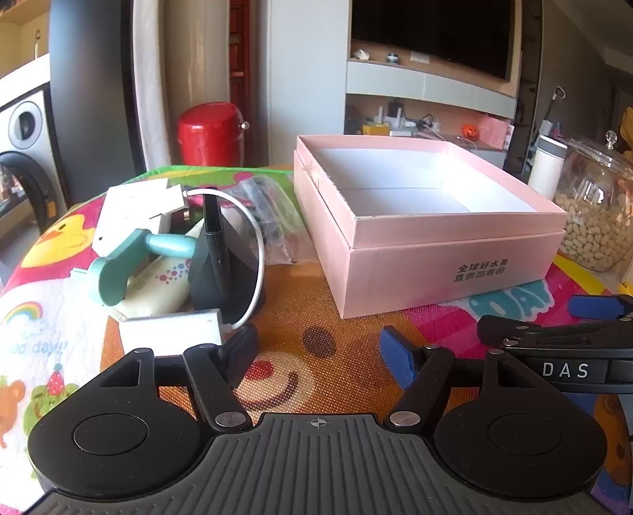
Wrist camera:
Can you tell how far the open pink box located at (434, 253) is from the camera? In mm, please. No need to be exact.
160 millimetres

Can you tell how far the cream tube located at (157, 285) is from the camera? In mm, please. No need to be exact.
179 millimetres

Can you tell how far the red pot located at (210, 133) is from the camera? In mm, please. No need to be exact.
941 millimetres

Can you tell how far the black stand located at (220, 257) is from the camera? In mm, please. No need to be exact.
150 millimetres

